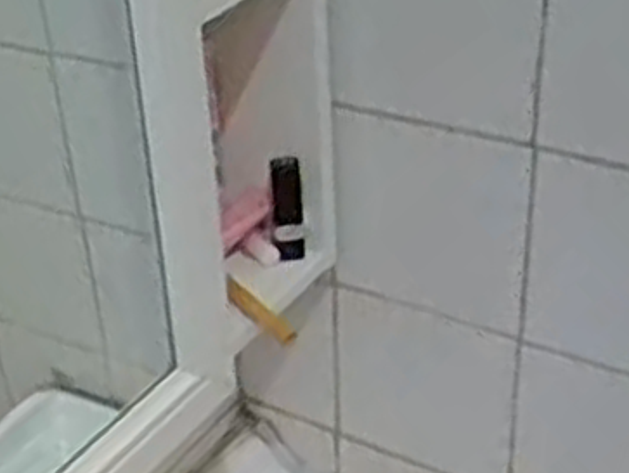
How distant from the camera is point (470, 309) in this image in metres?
0.911

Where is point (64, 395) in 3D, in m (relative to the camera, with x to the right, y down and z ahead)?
(-0.248, 0.159, 1.184)

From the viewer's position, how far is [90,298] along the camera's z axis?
1155mm

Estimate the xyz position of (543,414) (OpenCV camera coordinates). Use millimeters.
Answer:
(172, 136, 926)

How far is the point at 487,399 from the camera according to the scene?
3.111 ft

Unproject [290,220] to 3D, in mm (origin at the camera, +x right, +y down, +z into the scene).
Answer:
(-18, -11, 888)

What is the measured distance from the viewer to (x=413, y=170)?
35.13 inches

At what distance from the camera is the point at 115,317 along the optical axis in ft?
3.771

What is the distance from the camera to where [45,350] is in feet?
4.005

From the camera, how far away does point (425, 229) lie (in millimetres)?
908

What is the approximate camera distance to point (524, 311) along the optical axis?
2.914 ft

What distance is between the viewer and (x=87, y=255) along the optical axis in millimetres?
1129
